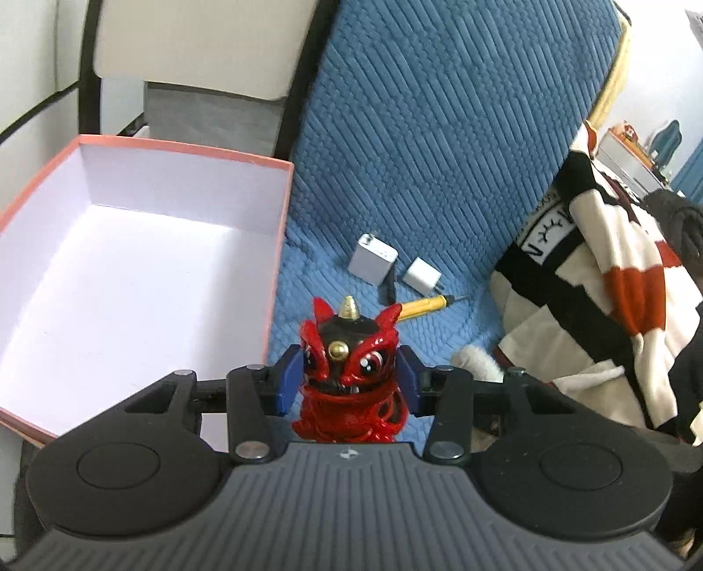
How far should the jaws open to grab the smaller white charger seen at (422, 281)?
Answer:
1.8 in
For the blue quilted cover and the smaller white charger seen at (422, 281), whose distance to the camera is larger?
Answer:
the smaller white charger
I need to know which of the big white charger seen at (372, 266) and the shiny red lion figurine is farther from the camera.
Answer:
the big white charger
